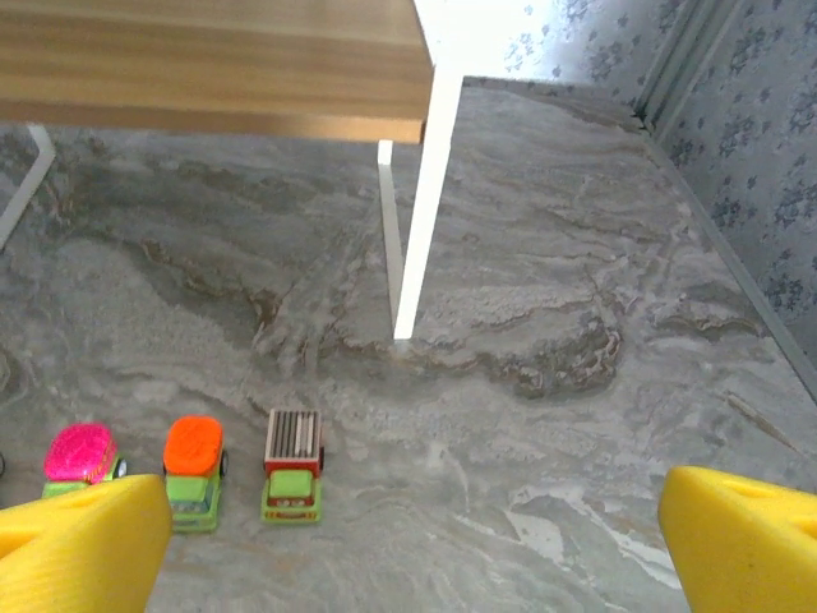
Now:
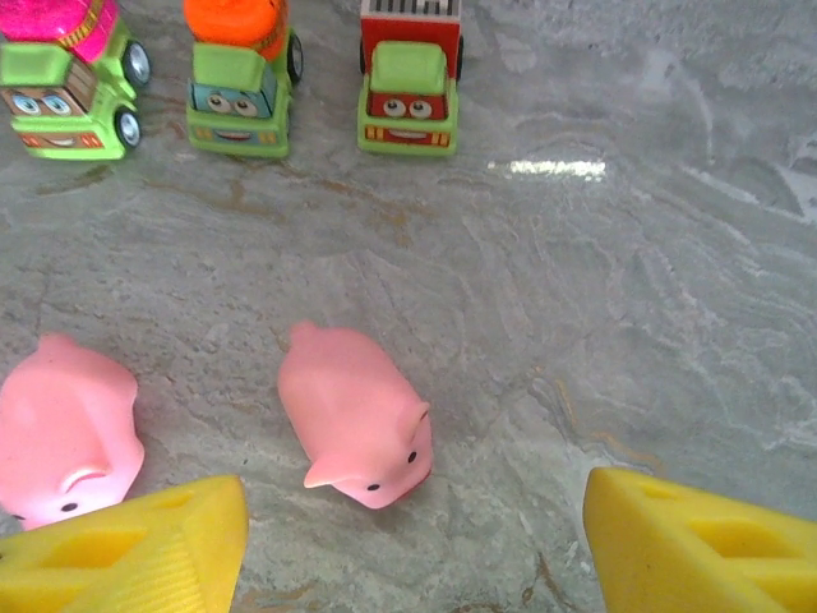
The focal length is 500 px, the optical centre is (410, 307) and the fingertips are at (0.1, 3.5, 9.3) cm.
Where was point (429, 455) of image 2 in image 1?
out of view
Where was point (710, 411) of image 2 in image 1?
out of view
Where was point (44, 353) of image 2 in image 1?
out of view
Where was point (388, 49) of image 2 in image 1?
[280, 474]
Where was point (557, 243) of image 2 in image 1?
[382, 573]
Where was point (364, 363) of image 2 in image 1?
out of view
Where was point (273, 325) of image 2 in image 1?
out of view
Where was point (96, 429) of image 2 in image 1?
out of view
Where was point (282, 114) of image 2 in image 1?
[215, 505]
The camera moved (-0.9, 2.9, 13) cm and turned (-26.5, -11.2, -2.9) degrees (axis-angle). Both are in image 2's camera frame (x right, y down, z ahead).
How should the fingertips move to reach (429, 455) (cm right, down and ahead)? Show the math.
Same point in image 1: out of view, so can't triangulate
Depth: about 12.6 cm
Right of the camera = (x - centre x) * depth / focal length = (429 - 410) * 12.6 / 500 = 0.5 cm
Down from the camera = (y - centre y) * depth / focal length = (455 - 307) * 12.6 / 500 = 3.7 cm
Offset = (right, down, depth) - fingertips = (0.5, 3.7, 12.6) - (0.1, 3.5, 9.3) = (0.4, 0.2, 3.3) cm
Between the fingers? no
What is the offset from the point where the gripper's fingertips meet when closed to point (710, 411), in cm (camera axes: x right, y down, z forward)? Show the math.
Same point in image 1: out of view, so can't triangulate
Depth: about 13.8 cm
Right of the camera = (x - centre x) * depth / focal length = (710 - 410) * 13.8 / 500 = 8.3 cm
Down from the camera = (y - centre y) * depth / focal length = (411 - 307) * 13.8 / 500 = 2.9 cm
Offset = (right, down, depth) - fingertips = (8.3, 2.9, 13.8) - (0.1, 3.5, 9.3) = (8.2, -0.6, 4.5) cm
Between the fingers? no
